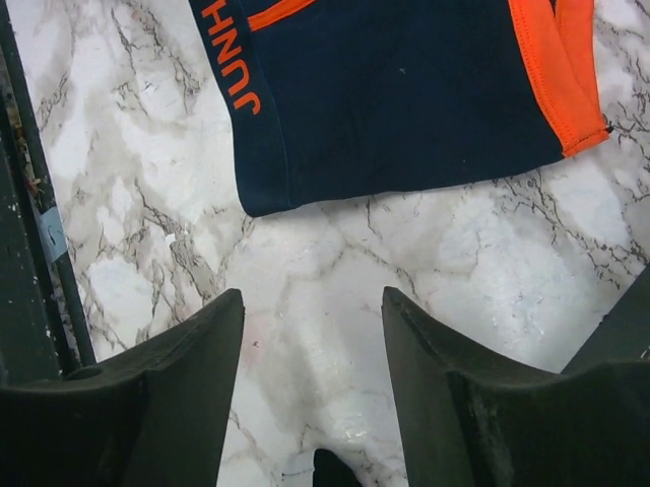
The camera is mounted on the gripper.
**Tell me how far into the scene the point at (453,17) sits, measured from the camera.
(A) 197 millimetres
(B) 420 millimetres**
A

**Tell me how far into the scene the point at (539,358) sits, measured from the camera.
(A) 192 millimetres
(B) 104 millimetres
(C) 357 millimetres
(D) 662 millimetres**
A

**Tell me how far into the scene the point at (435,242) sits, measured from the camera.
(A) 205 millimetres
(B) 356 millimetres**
A

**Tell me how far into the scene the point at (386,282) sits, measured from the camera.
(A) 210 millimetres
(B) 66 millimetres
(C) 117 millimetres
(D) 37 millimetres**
A

